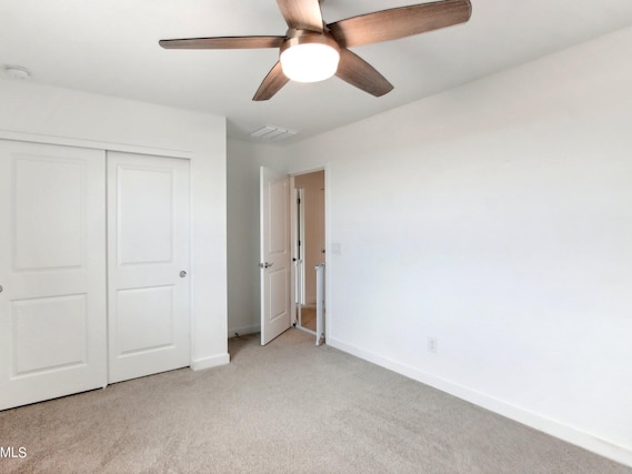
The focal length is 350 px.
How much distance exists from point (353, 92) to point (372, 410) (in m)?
2.42

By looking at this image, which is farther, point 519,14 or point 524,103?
point 524,103

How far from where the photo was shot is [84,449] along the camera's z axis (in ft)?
6.60

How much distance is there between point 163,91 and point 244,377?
2.47 m

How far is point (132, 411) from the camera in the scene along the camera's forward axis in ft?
8.00

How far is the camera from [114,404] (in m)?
2.53

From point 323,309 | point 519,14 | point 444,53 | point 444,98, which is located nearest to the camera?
point 519,14

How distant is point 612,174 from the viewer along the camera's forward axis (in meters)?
2.04

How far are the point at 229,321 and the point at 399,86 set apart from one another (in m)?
3.19

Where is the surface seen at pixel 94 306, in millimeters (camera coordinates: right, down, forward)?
(-1823, 576, 2768)

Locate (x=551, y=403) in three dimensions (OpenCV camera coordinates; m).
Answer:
(1.49, 1.06, 2.26)

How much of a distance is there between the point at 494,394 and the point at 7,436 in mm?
3265

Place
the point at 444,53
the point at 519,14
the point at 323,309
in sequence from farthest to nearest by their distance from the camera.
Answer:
the point at 323,309
the point at 444,53
the point at 519,14

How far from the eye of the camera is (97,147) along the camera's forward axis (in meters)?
2.72

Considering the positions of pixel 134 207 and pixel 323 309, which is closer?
pixel 134 207

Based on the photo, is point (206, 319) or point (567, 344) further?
point (206, 319)

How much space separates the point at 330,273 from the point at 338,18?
2.60 meters

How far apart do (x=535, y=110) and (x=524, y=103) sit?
9 cm

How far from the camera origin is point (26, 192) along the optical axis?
2.48 metres

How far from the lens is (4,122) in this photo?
2366 mm

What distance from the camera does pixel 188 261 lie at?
3.23 meters

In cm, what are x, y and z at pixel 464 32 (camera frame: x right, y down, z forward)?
(82, -114, 196)

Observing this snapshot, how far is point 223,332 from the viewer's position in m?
3.36
